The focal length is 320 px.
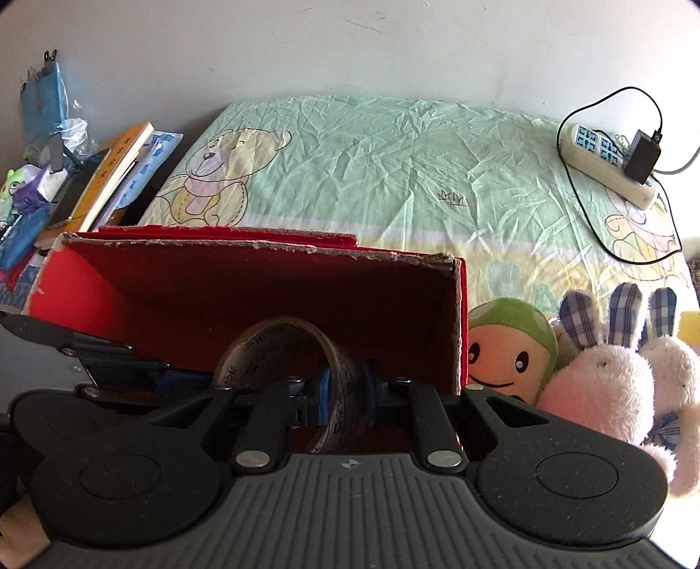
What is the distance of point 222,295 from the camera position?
0.709ft

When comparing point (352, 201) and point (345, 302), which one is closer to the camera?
point (345, 302)

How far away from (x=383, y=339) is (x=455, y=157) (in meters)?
0.270

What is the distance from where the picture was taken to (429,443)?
0.061 m

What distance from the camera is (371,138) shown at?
407 millimetres

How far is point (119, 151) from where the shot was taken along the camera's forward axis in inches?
16.22

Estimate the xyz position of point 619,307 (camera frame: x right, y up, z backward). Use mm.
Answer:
(170, -15, -155)

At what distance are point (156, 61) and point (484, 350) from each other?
68.6 centimetres

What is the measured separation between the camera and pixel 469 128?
1.355 feet

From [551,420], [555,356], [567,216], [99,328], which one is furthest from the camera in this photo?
[567,216]

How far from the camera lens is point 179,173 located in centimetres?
40.4

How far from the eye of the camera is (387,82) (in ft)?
1.470

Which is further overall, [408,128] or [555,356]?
[408,128]

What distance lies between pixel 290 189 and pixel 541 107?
1.420ft

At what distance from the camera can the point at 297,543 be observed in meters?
0.037

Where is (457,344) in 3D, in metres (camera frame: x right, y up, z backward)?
(0.042, -0.024, -0.123)

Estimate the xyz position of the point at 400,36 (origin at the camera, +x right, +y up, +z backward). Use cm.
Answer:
(7.2, 36.5, -37.5)

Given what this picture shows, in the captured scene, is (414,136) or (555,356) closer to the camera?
(555,356)

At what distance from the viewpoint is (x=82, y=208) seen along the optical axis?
0.350 metres

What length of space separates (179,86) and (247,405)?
648 millimetres

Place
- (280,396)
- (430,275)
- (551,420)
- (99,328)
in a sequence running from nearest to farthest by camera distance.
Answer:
(551,420) < (280,396) < (430,275) < (99,328)

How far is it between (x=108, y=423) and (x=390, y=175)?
35.8 cm

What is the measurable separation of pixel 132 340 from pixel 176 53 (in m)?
0.503
